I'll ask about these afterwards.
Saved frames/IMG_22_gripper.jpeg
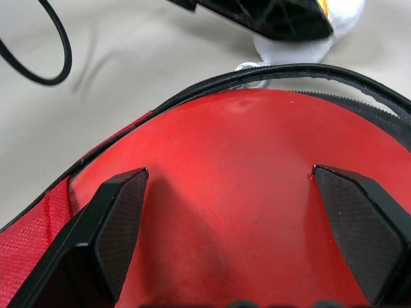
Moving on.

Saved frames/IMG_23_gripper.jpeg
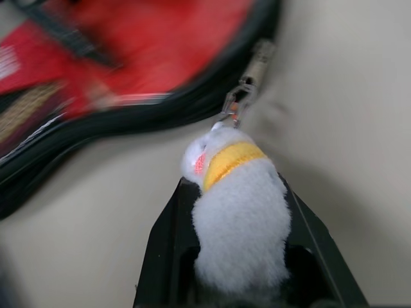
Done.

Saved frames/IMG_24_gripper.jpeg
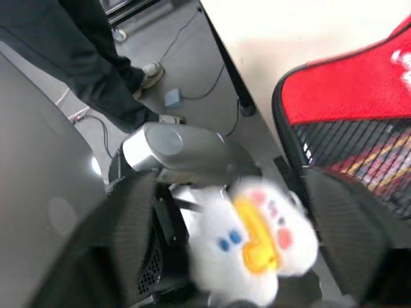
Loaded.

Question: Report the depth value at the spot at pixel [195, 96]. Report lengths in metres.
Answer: approximately 1.045 metres

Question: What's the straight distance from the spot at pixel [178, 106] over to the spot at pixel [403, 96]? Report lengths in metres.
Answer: approximately 0.928 metres

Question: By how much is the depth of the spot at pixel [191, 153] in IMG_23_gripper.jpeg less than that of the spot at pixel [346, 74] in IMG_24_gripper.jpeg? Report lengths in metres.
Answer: 0.105 metres

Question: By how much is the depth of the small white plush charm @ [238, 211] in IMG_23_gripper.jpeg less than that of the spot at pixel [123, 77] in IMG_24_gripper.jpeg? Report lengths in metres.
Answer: 0.935 metres

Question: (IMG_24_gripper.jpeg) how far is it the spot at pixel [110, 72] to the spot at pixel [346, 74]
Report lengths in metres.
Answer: approximately 0.778 metres

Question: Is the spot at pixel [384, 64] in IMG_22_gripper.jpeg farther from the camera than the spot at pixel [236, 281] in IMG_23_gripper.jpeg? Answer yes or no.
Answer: yes

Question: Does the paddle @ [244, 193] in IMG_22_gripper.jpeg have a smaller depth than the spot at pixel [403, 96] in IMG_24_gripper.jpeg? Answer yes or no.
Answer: yes

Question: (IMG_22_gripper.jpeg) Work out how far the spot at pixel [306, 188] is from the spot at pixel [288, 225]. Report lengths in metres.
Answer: approximately 0.018 metres

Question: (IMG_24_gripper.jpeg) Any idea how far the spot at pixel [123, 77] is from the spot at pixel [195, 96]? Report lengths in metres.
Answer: approximately 0.297 metres

